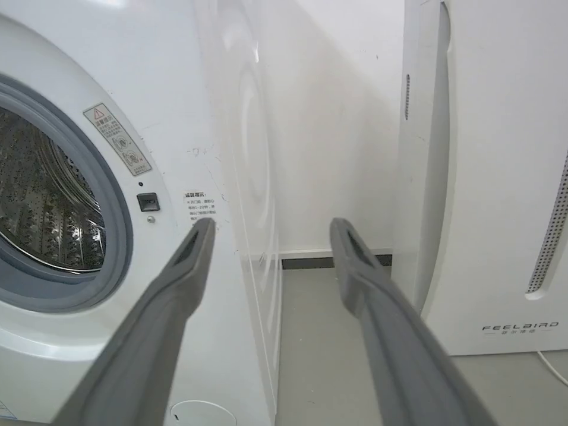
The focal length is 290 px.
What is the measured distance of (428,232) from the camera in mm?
543

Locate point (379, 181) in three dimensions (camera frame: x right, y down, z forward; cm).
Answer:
(26.3, -8.7, 82.3)

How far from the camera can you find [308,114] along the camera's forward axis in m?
0.753

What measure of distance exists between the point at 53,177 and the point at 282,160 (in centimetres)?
58.3

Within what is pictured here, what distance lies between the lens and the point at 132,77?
25.4 centimetres

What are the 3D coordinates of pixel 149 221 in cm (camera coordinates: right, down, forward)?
(-16.0, 1.1, 34.0)

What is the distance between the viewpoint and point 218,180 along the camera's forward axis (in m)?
0.294

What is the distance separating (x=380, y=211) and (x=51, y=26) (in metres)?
0.807

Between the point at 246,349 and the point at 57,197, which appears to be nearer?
the point at 246,349

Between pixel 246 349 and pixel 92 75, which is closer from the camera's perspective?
pixel 92 75

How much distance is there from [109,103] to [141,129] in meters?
0.049

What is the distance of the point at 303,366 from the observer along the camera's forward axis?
65.7 centimetres

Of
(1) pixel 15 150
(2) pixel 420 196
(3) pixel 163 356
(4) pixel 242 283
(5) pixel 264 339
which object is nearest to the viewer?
(3) pixel 163 356

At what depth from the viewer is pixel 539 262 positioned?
1.706 ft

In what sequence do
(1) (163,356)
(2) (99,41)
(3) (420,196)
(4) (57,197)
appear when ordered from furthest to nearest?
(4) (57,197) → (3) (420,196) → (2) (99,41) → (1) (163,356)

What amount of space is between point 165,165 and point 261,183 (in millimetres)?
286

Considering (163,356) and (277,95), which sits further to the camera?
(277,95)

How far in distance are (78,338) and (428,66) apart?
68.8 centimetres

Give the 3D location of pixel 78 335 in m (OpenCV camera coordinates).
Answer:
(-0.324, 0.194, 0.438)

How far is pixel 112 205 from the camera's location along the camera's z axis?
0.331m

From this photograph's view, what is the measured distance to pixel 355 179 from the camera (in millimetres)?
824

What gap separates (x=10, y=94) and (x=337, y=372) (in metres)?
0.719

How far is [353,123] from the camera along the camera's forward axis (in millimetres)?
760
